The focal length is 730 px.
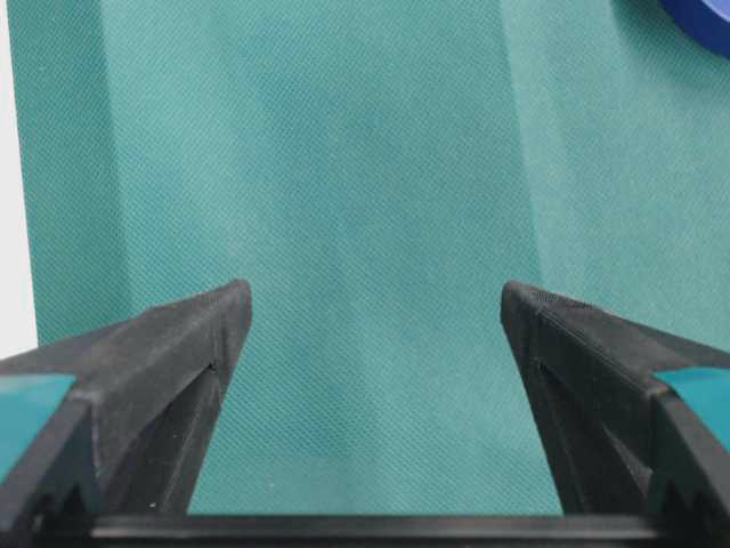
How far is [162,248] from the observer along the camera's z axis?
0.22m

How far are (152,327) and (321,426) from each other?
0.10 m

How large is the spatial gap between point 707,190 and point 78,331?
19.1cm

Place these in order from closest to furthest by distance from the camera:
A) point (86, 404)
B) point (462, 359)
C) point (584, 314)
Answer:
point (86, 404)
point (584, 314)
point (462, 359)

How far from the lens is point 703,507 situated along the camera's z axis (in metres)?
0.08

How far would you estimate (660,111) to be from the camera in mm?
219

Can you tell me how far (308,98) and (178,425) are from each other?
0.12 m

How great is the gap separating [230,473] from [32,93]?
0.13 metres

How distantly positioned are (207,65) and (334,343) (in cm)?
9.4

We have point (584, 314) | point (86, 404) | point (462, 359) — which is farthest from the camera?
point (462, 359)

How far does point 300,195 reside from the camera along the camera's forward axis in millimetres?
220

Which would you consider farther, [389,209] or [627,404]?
[389,209]

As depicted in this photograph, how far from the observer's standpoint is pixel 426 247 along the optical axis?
21.7cm

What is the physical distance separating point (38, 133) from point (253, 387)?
0.336 feet

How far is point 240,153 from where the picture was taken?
0.22m

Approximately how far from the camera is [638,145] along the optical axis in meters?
0.22

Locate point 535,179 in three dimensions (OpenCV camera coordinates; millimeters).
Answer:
(55, -27, 218)

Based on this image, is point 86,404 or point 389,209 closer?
point 86,404

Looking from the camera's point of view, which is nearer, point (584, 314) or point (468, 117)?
point (584, 314)

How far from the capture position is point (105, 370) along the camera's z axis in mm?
105

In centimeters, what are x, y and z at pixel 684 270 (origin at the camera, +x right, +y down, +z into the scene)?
(9.8, 0.0, 21.4)

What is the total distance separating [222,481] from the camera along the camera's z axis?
21.0cm

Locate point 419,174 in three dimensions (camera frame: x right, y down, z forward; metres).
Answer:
(0.020, -0.029, 0.220)
